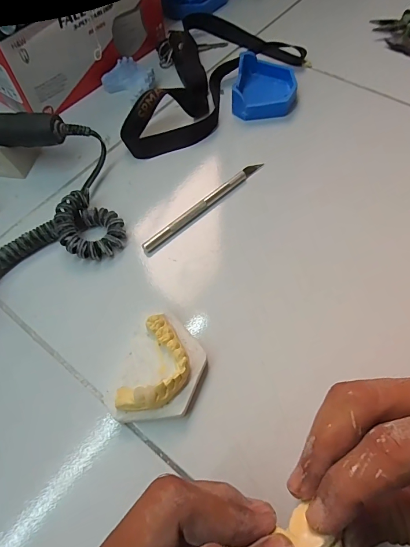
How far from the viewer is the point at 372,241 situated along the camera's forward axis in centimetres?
45.1

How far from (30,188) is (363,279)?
40.8 centimetres

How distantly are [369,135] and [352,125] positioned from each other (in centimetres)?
2.3

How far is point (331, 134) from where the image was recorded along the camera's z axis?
1.439ft

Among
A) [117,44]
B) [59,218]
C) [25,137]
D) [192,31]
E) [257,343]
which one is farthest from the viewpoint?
[257,343]

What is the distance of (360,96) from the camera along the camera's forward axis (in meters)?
0.395

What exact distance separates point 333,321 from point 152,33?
43.3 cm

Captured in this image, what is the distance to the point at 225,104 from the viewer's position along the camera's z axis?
378 millimetres

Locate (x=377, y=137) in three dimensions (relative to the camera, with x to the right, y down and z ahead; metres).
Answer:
(0.197, -0.155, 0.405)

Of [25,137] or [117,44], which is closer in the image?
[25,137]

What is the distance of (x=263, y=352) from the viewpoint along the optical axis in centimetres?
53.5

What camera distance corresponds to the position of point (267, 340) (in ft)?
1.758

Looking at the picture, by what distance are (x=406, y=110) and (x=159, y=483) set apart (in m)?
0.409

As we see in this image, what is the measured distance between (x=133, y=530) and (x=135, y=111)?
0.327m

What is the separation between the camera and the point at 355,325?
0.483 m

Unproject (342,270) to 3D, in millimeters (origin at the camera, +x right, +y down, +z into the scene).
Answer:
(188, -4, 485)

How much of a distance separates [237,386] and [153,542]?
40.5 centimetres

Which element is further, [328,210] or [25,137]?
[328,210]

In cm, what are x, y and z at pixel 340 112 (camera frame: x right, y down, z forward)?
(16.0, -19.0, 41.7)

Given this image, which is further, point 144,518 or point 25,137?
point 25,137

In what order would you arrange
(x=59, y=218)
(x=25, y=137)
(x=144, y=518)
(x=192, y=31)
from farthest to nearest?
(x=192, y=31) → (x=25, y=137) → (x=59, y=218) → (x=144, y=518)

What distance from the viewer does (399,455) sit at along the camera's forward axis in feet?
0.455

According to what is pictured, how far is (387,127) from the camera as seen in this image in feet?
1.285
